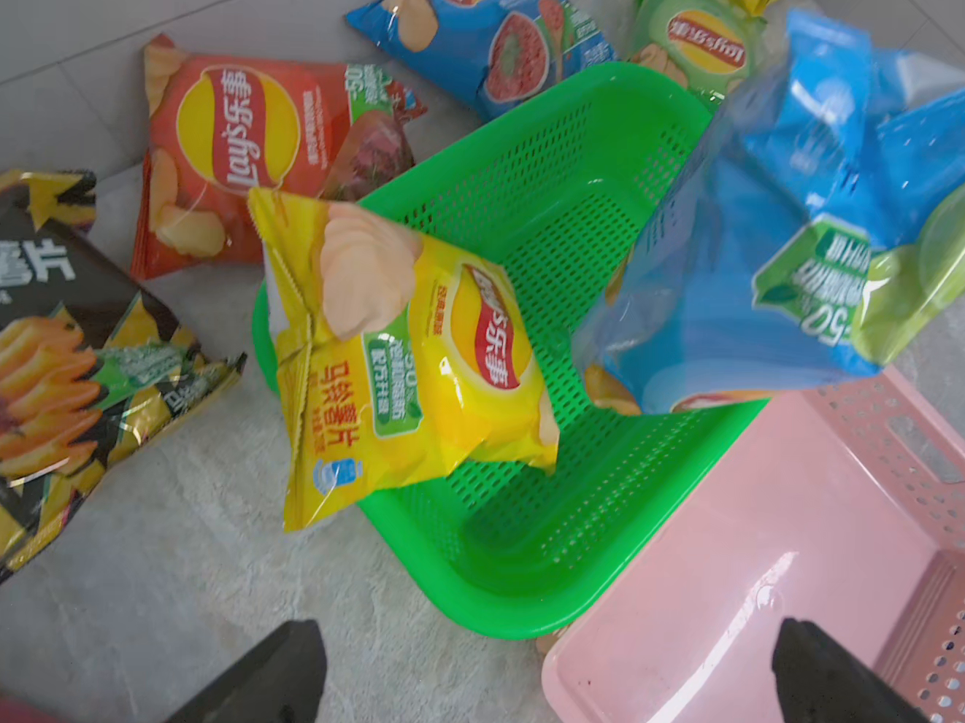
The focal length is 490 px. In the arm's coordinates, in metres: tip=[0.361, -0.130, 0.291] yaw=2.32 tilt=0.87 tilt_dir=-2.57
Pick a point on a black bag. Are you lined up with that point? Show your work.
Black bag: at (21, 354)
Where the gripper would land if it went straight down: (484, 591)
Gap right in the picture ≈ -0.252 m
Gap up in the picture ≈ 0.110 m
Picture right, in the arm's axes = (cos(yaw), sin(yaw)) = (cos(2.32), sin(2.32)) = (-0.681, 0.732)
Picture up, in the arm's axes = (-sin(yaw), cos(yaw)) = (-0.732, -0.681)
Move = gap right × picture right + gap up × picture up = -0.252 × (-0.681, 0.732) + 0.110 × (-0.732, -0.681) = (0.091, -0.259) m
Goal = tip + move = (0.361, -0.130) + (0.091, -0.259) = (0.452, -0.389) m
Distance to move = √(0.091² + (-0.259)²) = 0.275 m
Lined up (within 0.02 m)? 0.275 ≥ 0.02, so no
